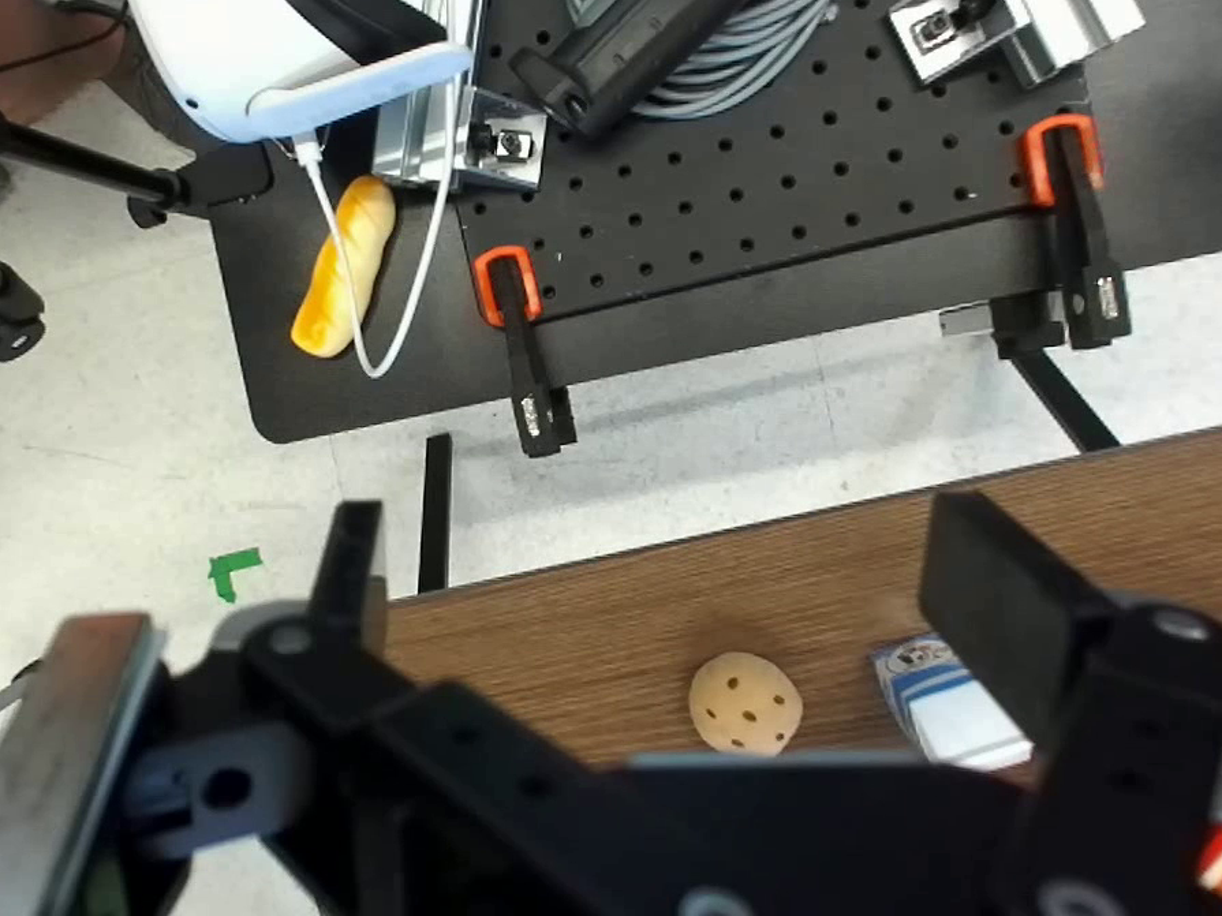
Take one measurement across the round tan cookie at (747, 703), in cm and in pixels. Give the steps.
Actual size ≈ 5.9 cm
Opposite edges: (688, 696), (802, 711)
Size in pixels = √((802 - 688)² + (711 - 696)²) = 115 px
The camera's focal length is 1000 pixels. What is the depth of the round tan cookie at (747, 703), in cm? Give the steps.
Distance from the camera = focal length · actual size / size in pixels = 1000 · 5.9 / 115 = 51.3 cm
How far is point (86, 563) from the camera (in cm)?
141.0
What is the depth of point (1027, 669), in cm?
13.3
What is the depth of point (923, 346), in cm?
126.6
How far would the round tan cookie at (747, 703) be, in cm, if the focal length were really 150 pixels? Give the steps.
Distance from the camera = focal length · actual size / size in pixels = 150 · 5.9 / 115 = 7.7 cm
